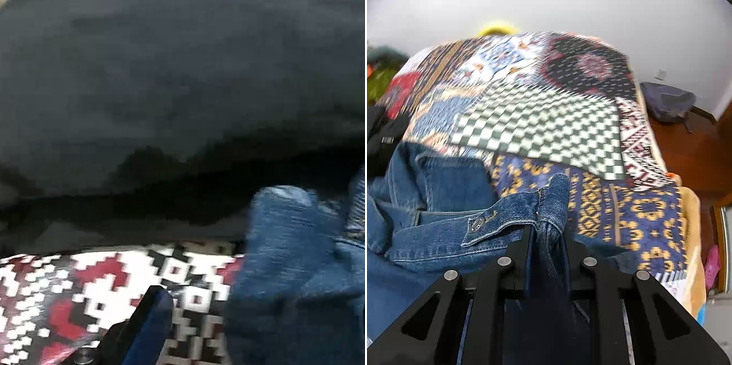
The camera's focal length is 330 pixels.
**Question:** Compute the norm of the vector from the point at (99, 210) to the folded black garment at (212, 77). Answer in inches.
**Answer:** 2.4in

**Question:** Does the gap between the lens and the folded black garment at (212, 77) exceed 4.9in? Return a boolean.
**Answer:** false

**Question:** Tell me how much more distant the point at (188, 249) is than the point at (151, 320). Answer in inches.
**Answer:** 1.8in

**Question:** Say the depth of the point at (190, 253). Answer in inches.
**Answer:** 5.5in

